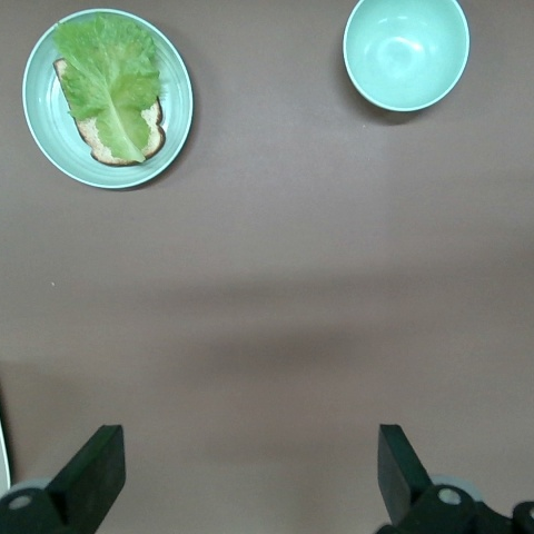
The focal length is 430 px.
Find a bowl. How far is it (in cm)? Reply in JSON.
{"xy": [405, 47], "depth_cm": 50.2}
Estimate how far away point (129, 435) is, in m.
0.600
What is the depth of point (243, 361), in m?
0.577
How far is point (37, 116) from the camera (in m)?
0.514
